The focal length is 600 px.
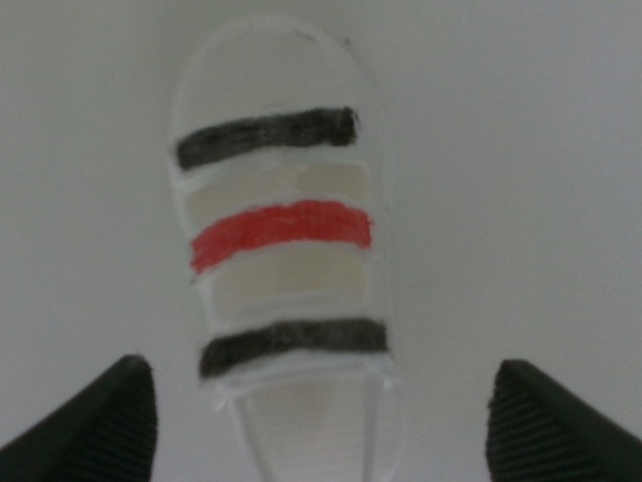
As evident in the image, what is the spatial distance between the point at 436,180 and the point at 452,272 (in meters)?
0.03

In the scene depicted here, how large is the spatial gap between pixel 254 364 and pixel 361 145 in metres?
0.07

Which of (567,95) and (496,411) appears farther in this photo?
(567,95)

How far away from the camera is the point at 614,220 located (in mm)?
166

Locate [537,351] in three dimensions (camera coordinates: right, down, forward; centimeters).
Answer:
(5.9, 3.0, 17.2)

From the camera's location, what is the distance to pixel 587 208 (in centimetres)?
16.5

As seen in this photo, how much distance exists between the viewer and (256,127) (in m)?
0.16

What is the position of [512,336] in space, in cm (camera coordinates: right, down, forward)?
(5.3, 2.6, 17.1)

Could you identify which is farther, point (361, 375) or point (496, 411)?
point (361, 375)

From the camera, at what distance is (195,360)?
0.561 feet

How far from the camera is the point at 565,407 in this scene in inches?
3.86

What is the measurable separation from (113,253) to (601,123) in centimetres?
13.4

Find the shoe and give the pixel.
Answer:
[282,255]

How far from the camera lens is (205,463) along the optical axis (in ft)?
0.58

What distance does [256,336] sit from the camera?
6.22 inches

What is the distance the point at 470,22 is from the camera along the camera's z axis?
0.16 meters

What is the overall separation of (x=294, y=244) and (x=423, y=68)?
0.06 m
